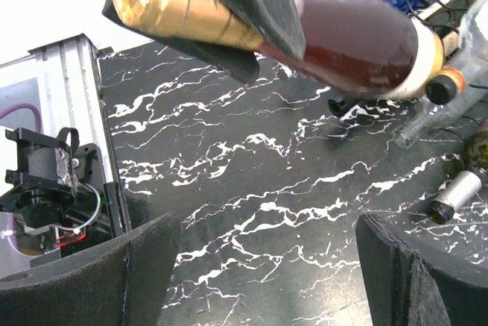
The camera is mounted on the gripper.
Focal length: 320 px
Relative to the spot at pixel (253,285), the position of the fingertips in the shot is higher.
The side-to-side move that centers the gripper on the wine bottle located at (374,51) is 6.9 cm to the right.
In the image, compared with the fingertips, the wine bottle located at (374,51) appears higher.
